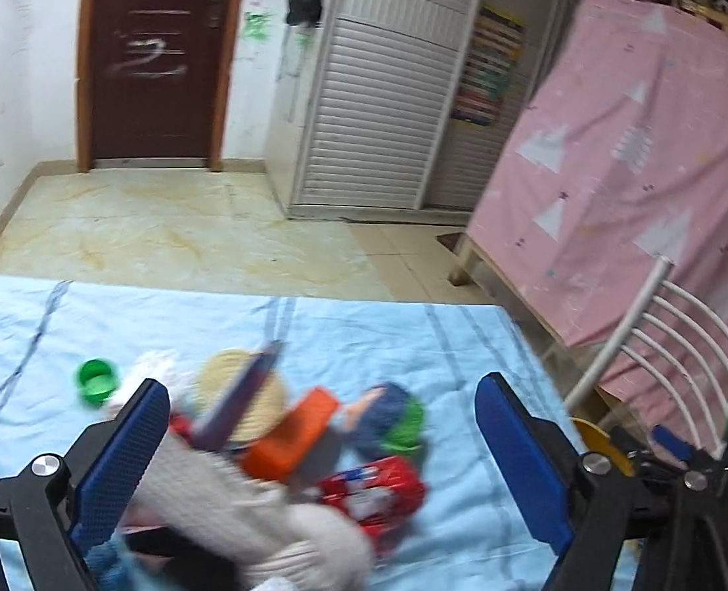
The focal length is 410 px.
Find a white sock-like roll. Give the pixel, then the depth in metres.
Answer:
(238, 509), 0.158 metres

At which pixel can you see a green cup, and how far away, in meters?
(95, 381), 0.246 meters

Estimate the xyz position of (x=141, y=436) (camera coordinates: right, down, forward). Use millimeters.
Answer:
(-54, 36, 85)

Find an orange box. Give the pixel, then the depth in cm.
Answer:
(294, 433), 22.5 cm

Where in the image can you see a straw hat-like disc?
(263, 403)

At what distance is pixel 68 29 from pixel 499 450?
2452 millimetres

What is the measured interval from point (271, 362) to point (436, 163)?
7.158 ft

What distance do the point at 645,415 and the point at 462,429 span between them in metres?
1.131

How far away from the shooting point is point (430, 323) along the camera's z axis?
0.407 meters

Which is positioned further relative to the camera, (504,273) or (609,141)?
(504,273)

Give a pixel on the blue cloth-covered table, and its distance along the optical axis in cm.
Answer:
[212,325], 32.8 cm

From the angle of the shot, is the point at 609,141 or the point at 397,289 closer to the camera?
the point at 609,141

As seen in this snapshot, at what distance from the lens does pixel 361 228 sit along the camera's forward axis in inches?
84.37

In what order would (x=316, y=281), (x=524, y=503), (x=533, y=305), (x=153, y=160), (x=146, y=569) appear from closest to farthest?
1. (x=524, y=503)
2. (x=146, y=569)
3. (x=533, y=305)
4. (x=316, y=281)
5. (x=153, y=160)

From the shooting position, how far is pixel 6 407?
196 millimetres

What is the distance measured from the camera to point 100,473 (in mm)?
63

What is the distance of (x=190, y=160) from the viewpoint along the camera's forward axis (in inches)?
86.88

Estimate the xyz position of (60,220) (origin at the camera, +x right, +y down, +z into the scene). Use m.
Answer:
(-1.436, -0.343, 1.503)

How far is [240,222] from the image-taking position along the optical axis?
188.1 cm

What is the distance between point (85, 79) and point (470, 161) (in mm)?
2291

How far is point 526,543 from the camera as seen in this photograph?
239 millimetres

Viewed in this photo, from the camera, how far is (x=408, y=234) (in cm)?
223.0

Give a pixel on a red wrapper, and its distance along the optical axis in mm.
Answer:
(373,489), 219 mm
